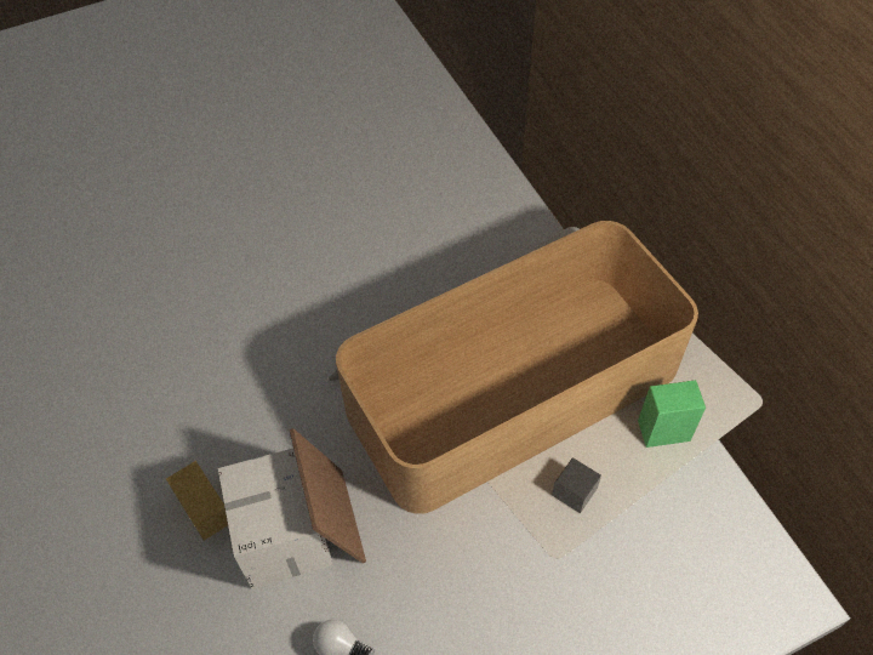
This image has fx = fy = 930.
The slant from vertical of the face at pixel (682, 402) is 90 deg.
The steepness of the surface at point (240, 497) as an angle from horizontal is 0 deg.
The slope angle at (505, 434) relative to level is 90 deg.
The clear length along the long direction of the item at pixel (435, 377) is 32 cm.
